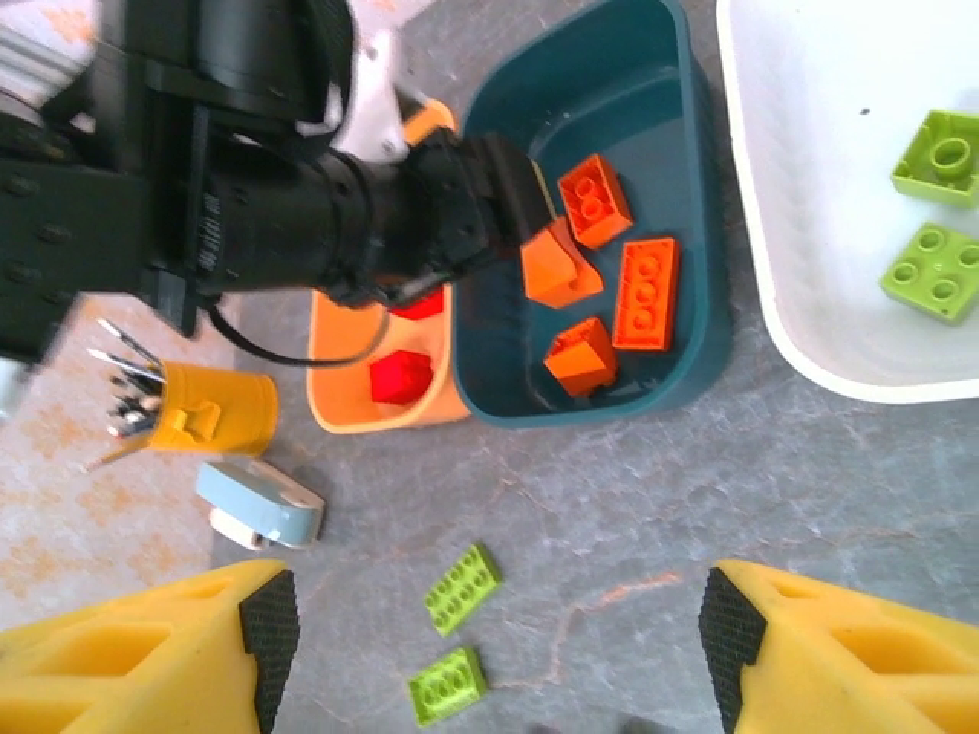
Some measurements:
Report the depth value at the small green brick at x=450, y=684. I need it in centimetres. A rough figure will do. The depth is 40cm.
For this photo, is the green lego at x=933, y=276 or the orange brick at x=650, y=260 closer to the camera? Closer: the green lego
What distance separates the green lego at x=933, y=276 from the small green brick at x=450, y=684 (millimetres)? About 364mm.
